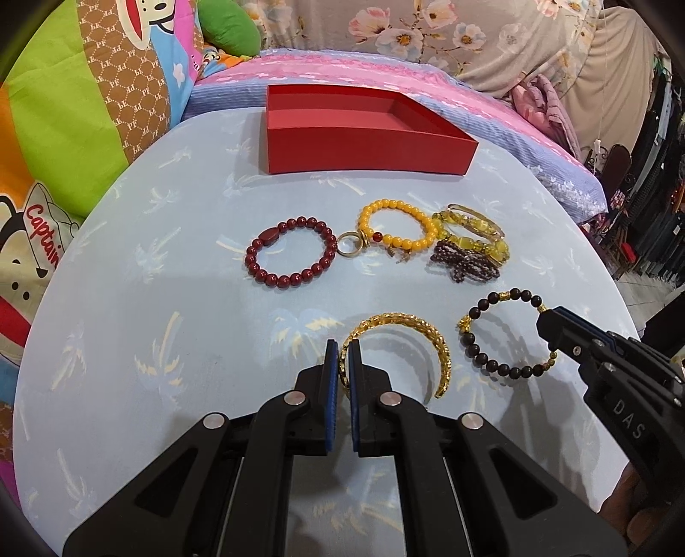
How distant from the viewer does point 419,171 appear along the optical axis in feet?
0.892

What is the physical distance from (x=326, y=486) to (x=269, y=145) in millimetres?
247

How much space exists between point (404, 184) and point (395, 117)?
0.242m

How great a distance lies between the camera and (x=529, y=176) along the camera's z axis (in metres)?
0.364

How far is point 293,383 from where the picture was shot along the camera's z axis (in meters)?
0.125

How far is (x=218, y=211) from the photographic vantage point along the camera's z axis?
19.7 centimetres

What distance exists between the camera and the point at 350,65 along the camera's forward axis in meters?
0.662

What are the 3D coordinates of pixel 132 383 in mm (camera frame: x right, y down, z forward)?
(-119, 59, 105)

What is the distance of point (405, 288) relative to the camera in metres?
0.171

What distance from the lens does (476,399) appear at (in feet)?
0.419

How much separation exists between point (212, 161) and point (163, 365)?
22.6 centimetres

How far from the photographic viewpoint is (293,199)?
215 millimetres

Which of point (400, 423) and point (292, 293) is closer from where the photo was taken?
point (400, 423)

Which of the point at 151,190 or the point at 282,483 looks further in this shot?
the point at 151,190

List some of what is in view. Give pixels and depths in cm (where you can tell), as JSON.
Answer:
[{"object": "gold open cuff bangle", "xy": [410, 338]}, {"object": "round table", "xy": [149, 300], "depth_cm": 13.8}, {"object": "empty red box", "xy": [364, 142], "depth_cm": 22.7}, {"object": "tangled purple bead strand", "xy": [467, 265]}, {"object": "gold ring", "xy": [350, 244]}, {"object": "yellow bead bracelet", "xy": [397, 226]}]

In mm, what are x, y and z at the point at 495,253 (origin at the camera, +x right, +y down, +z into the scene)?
(126, -21, 191)

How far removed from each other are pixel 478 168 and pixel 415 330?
29.5cm

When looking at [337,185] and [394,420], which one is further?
[337,185]
